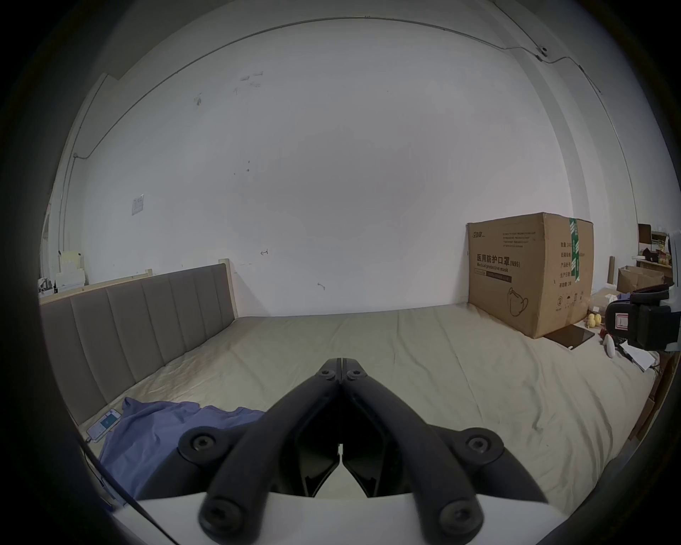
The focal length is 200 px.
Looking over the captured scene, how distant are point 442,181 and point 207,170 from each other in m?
1.564

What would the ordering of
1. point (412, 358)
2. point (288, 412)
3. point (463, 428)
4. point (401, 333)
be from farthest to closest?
point (401, 333), point (412, 358), point (463, 428), point (288, 412)

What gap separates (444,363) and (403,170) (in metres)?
1.030

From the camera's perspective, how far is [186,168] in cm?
109.5

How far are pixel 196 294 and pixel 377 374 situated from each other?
89.4 centimetres

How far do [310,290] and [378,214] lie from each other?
0.595 m

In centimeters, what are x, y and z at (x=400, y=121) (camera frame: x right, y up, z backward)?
(37.7, 95.6, -99.9)

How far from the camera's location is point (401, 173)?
105.6cm

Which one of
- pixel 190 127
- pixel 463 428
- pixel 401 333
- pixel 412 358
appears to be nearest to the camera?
pixel 463 428

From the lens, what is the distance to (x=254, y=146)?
1.067m

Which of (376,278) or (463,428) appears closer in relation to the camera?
(463,428)

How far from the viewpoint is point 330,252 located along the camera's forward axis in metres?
1.145

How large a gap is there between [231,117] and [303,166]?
76.9 centimetres

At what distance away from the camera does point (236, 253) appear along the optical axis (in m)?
1.165

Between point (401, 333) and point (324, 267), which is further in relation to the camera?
point (324, 267)

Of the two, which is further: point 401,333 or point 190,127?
point 190,127

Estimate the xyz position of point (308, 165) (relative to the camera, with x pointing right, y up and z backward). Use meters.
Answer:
(-0.193, 0.639, -1.077)

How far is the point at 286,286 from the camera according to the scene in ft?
3.880

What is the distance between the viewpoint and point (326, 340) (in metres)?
0.813

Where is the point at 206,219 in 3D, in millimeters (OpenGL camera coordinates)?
(-908, 364, -1141)

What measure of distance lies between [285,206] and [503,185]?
4.835 ft

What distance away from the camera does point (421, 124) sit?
3.252ft

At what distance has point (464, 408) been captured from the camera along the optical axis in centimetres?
34.7
